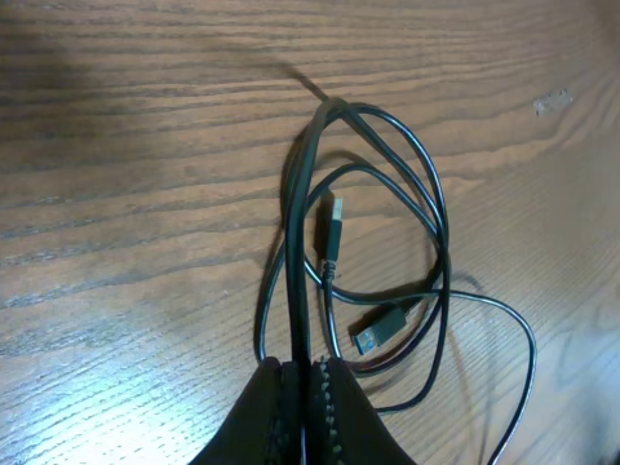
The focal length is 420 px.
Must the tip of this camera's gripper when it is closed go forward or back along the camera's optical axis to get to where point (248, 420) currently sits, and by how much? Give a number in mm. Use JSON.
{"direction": "back", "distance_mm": 30}

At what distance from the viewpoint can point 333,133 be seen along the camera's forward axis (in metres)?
0.235

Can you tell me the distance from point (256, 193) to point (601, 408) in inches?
19.03

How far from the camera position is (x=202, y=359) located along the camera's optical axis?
0.188 metres

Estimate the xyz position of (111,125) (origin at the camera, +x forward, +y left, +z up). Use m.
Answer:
(0.166, 0.079, 0.042)

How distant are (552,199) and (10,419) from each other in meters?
0.426

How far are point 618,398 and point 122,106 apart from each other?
1.962ft

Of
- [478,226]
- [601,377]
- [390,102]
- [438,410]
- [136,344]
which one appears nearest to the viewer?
[136,344]

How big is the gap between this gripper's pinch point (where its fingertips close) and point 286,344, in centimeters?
12.2

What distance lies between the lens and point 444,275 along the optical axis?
28.2cm

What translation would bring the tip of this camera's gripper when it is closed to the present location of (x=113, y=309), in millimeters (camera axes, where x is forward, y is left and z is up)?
(70, 76, 3)

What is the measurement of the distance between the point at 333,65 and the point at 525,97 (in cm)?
21.7

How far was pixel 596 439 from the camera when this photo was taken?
453 millimetres

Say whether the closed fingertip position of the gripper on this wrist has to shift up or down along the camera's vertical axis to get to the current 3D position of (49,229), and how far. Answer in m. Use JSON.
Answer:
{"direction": "up", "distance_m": 0.035}

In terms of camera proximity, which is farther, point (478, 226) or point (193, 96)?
point (478, 226)

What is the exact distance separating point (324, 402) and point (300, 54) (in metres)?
0.192

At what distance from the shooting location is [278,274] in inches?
8.20

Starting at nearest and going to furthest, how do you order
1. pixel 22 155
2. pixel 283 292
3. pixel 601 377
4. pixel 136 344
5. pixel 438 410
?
pixel 22 155 → pixel 136 344 → pixel 283 292 → pixel 438 410 → pixel 601 377

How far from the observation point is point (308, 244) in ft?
0.735

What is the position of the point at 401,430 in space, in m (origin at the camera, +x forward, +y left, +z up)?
(0.267, -0.058, -0.126)

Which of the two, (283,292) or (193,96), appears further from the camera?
(283,292)

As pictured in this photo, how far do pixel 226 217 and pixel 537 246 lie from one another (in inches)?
11.91

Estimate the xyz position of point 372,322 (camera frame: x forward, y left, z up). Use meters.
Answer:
(0.253, -0.037, -0.054)

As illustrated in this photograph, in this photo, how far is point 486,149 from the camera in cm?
32.7

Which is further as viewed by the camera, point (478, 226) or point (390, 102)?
point (478, 226)

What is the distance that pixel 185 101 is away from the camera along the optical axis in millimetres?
184

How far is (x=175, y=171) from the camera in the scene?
181 millimetres
